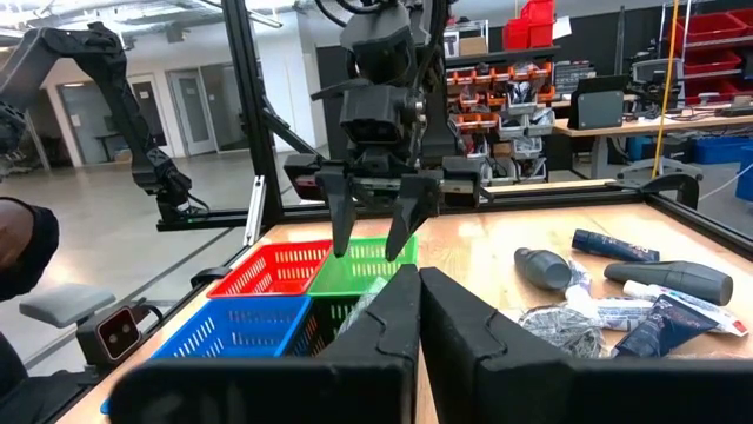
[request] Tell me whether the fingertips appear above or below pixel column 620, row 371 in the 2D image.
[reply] above
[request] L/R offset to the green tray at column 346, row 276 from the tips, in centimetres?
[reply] 5.6 left
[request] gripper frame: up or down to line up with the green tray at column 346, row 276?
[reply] down
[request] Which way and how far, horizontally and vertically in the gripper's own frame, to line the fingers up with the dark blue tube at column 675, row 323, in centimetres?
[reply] 25.7 right and 15.8 down
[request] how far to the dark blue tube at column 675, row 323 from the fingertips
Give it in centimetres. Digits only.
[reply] 35.6
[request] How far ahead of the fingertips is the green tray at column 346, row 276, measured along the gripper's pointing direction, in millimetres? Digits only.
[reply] 354
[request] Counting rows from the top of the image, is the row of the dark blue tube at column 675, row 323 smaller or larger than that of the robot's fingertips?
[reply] larger
